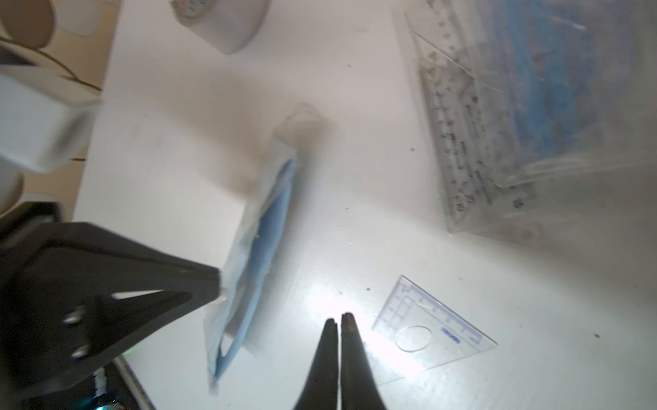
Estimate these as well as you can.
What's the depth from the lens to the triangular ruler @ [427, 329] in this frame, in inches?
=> 6.3
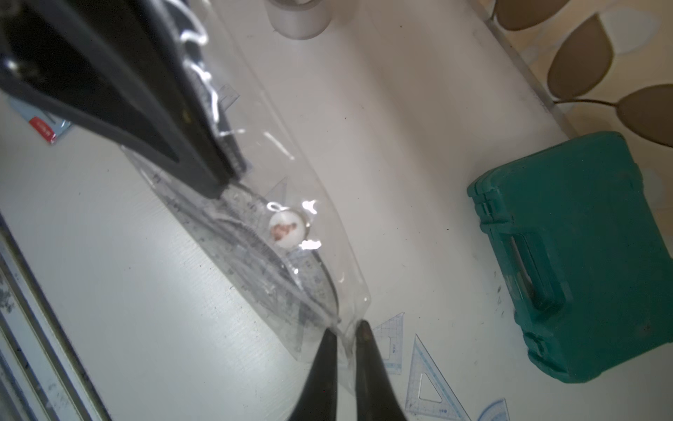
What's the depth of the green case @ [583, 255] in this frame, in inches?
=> 10.8
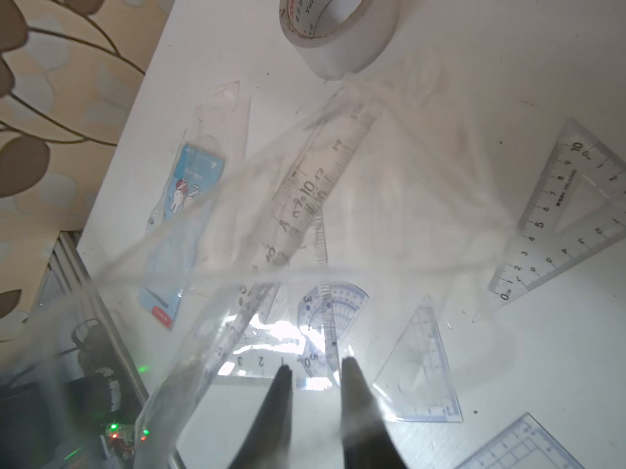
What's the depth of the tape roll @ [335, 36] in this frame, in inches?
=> 8.0
